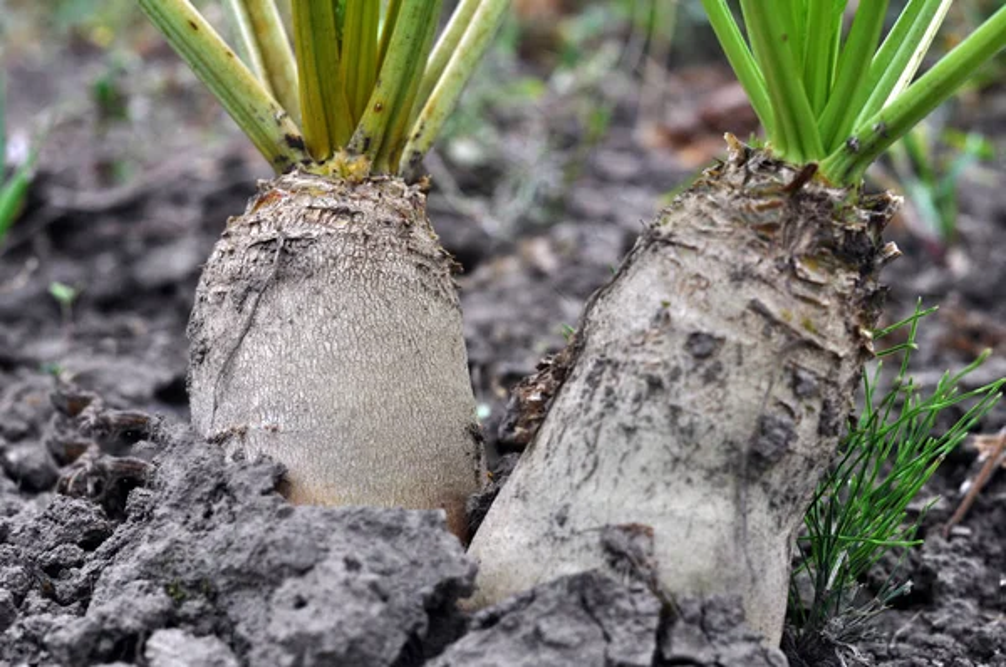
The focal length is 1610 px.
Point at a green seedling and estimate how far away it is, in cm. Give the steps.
Pixel: (877, 490)
Edges: (803, 644), (934, 309)
Size in the image = sqrt((934 - 803)**2 + (644 - 309)**2) = 360 px
Actual size ~ 12.8 cm
Depth = focal length * actual size / size in the image = 1610 * 12.8 / 360 = 57.2 cm
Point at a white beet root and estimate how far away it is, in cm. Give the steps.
Pixel: (701, 396)
Edges: (497, 600), (832, 191)
Size in the image = sqrt((832 - 497)**2 + (600 - 191)**2) = 529 px
Actual size ~ 16.8 cm
Depth = focal length * actual size / size in the image = 1610 * 16.8 / 529 = 51.1 cm
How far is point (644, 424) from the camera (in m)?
0.511
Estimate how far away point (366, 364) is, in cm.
55.7
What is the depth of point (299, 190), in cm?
57.8
